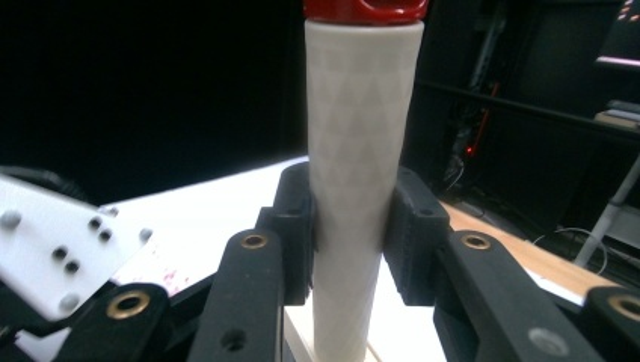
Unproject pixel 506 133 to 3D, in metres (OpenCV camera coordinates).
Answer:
(0.976, -0.246, 1.705)

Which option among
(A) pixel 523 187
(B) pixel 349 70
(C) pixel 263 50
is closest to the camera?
(B) pixel 349 70

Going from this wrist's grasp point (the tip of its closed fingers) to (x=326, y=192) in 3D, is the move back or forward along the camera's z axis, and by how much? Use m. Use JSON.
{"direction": "back", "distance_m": 0.029}

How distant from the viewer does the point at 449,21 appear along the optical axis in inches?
50.16

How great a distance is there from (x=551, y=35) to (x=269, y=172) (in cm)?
162.8

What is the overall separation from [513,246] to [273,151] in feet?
3.547

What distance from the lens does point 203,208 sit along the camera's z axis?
16.26 inches

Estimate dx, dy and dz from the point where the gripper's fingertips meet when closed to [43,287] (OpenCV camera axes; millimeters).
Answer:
(-115, 34, 13)

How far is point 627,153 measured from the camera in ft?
4.068

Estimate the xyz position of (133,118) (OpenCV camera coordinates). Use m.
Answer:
(-0.548, -0.184, 0.964)

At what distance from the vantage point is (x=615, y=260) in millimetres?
1546

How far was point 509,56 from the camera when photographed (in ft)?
5.569

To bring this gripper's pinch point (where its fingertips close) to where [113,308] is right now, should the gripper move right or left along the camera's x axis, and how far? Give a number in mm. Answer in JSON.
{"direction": "left", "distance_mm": 45}

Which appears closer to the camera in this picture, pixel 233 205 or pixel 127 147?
pixel 233 205

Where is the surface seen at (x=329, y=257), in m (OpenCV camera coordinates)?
(0.003, 0.022, 0.093)

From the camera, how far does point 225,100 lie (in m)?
1.158

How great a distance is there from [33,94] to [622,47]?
182.7 cm

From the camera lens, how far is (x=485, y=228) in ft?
1.584

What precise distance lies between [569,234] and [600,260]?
16.8 centimetres

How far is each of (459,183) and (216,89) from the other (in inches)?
56.00

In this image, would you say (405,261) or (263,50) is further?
(263,50)

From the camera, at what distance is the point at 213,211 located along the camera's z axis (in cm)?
40.8

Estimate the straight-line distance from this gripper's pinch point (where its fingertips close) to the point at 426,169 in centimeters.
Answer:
152.8

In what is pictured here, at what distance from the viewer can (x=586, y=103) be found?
1.391m

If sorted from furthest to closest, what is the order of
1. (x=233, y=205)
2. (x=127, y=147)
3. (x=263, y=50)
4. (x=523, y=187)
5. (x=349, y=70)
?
(x=523, y=187) > (x=263, y=50) > (x=127, y=147) > (x=233, y=205) > (x=349, y=70)

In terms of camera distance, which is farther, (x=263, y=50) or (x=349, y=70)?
(x=263, y=50)

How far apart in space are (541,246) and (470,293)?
186.1 centimetres
